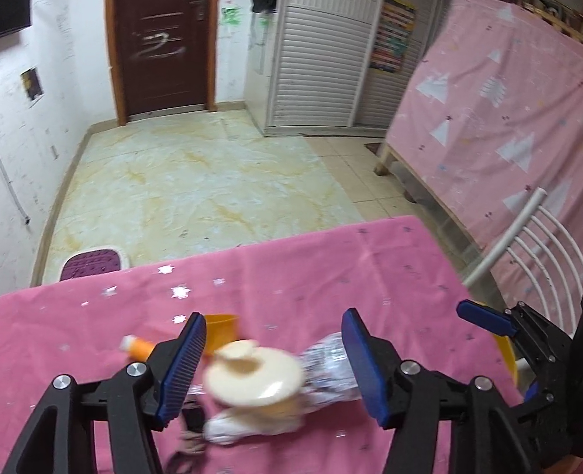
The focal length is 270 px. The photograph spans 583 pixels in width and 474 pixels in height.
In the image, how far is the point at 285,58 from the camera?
150.1 centimetres

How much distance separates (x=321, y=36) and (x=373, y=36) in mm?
429

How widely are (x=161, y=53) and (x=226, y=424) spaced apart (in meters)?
2.413

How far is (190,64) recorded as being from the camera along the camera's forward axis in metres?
1.791

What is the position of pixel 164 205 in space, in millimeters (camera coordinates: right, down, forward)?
(-681, -179, 1325)

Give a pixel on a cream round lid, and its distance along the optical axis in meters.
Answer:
(253, 374), 0.160 meters

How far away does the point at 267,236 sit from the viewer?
4.251 ft

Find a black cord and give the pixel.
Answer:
(183, 463)

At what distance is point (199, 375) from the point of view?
185 mm

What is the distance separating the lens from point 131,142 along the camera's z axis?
66.97 inches

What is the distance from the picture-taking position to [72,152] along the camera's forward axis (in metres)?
1.385

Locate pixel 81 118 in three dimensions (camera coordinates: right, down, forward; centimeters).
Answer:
(-168.4, -101.1, 153.6)

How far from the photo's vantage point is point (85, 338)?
6.94 inches

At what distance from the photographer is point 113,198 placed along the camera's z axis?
1300 millimetres

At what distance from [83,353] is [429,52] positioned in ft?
6.253

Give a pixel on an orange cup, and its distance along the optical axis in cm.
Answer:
(220, 332), 18.9 cm

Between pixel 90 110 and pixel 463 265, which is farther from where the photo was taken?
pixel 90 110

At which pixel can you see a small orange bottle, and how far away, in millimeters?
[137,347], 174 millimeters

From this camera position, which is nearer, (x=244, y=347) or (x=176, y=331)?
(x=244, y=347)

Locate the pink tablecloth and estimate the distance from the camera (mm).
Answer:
(358, 275), 279 mm

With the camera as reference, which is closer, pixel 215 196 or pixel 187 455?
pixel 187 455

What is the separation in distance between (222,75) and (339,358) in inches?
95.08

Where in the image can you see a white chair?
(532, 232)
